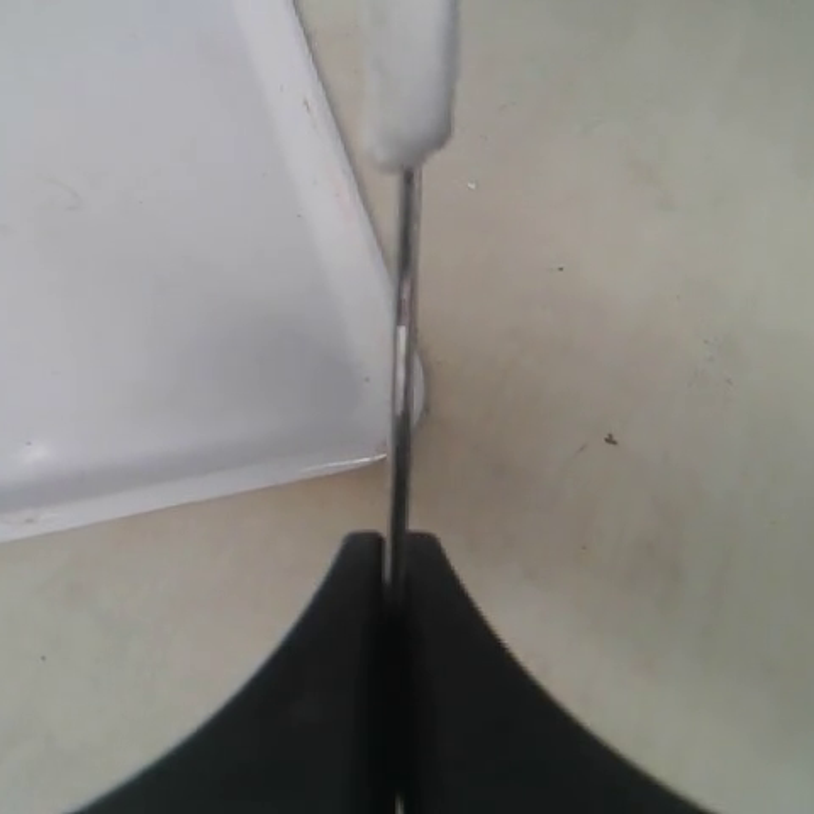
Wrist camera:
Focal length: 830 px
How far forward along the gripper's pointing direction does the white tray located at <117, 309> sit relative to the gripper's fingertips? Roughly is fine.
~137 mm
Verify: TCP axis passes within 42 mm of the white tray located at <117, 309>. Return a boolean.
False
